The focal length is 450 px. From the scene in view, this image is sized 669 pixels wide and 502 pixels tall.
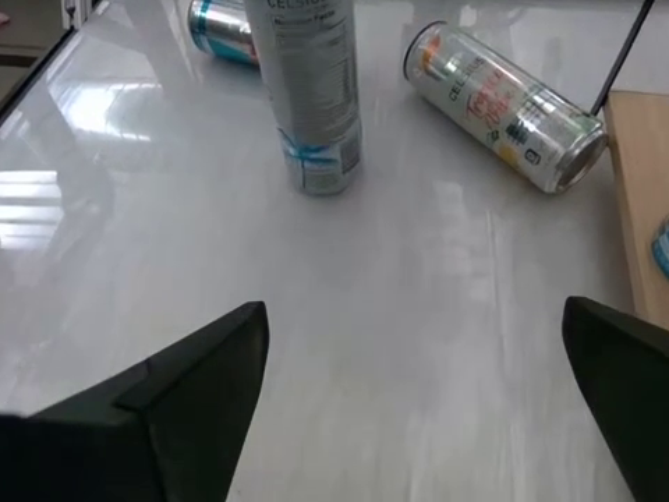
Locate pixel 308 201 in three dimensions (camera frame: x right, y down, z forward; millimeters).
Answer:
(-18, -36, 329)

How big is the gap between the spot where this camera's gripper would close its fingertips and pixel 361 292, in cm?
17.8

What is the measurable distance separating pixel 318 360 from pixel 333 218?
10.3 cm

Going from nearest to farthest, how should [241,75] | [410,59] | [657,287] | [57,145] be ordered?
[657,287] < [410,59] < [57,145] < [241,75]

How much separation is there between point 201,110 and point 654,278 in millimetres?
356

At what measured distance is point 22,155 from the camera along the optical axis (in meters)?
0.379

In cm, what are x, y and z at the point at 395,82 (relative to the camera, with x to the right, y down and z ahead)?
(5.5, -15.0, 39.6)

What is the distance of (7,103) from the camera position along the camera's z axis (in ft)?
1.361

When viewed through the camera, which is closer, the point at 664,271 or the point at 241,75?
the point at 664,271

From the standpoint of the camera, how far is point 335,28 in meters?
0.229

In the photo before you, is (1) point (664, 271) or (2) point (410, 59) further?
(2) point (410, 59)

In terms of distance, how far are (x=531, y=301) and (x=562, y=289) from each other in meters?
0.023

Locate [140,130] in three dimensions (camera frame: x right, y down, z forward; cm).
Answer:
(-16.0, -10.0, 38.5)

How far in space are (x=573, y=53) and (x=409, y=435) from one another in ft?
1.237

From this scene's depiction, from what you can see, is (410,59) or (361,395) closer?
(361,395)

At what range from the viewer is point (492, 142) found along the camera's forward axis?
0.311 m

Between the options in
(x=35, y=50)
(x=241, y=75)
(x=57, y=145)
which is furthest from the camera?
(x=35, y=50)

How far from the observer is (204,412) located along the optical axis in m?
0.077

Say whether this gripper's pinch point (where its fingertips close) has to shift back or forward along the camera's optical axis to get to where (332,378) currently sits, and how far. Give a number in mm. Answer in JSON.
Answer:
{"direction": "forward", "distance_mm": 149}

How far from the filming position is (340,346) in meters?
0.267

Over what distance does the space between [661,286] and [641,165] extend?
0.088 m

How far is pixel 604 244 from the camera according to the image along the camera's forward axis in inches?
11.32

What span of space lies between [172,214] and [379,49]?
0.248m

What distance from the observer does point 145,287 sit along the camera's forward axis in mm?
301

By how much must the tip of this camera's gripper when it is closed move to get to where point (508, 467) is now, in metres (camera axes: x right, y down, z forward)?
(0.069, 0.093, 0.115)

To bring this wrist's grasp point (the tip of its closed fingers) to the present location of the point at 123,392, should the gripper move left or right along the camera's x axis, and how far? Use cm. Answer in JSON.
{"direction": "left", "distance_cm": 4.9}

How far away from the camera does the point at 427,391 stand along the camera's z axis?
0.813 ft
